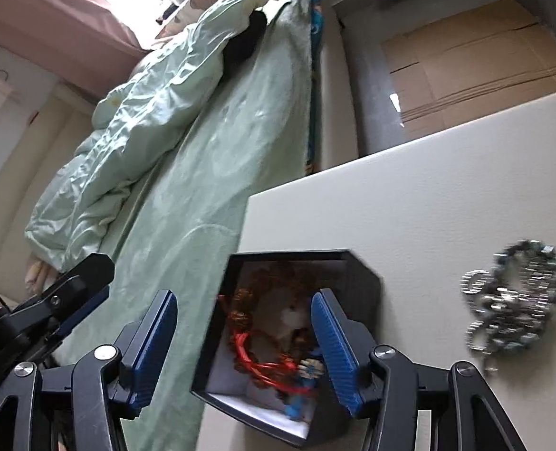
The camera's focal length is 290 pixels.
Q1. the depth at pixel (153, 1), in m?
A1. approx. 1.783 metres

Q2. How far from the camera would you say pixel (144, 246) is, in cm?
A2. approx. 48.3 centimetres

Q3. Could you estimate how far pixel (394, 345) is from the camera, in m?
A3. approx. 0.168 metres

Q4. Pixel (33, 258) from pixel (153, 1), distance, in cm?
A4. approx. 222.7 centimetres

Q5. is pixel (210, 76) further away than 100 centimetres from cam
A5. no

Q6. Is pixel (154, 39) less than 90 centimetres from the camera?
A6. no

